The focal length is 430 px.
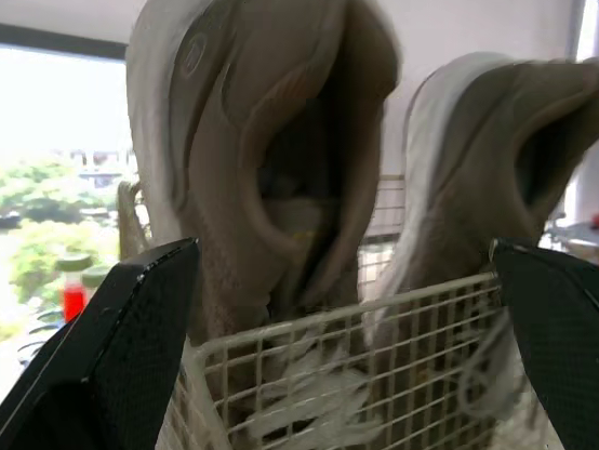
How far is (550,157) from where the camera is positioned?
0.695 feet

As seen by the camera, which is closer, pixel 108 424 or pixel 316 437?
pixel 108 424

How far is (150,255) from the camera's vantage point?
8.3 cm

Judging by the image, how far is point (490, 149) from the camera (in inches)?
7.95

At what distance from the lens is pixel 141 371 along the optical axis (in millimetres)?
70

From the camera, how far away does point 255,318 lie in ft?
0.460

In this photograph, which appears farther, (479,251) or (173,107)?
(479,251)

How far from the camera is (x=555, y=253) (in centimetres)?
8.7

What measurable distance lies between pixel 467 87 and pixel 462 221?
3.18 inches

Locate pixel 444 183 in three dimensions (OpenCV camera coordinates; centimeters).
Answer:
(7.6, -2.2, 22.1)

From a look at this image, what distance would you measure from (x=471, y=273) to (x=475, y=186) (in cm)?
4.5

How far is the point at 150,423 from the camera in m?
0.074

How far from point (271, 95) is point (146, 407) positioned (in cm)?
8.1

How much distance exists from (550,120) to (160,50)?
6.67 inches

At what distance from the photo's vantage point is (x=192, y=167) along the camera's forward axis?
0.135 meters

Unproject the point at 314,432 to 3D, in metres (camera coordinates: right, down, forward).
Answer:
(0.006, 0.085, 0.175)

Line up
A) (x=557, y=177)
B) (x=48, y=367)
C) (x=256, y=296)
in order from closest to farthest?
(x=48, y=367)
(x=256, y=296)
(x=557, y=177)

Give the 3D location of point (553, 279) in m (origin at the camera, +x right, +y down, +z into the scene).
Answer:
(0.047, 0.010, 0.079)

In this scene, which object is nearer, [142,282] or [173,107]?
[142,282]

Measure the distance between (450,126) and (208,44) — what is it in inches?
5.95

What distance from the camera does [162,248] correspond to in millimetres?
90

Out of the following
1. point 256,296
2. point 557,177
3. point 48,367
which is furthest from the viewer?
point 557,177

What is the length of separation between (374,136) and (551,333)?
0.080 meters
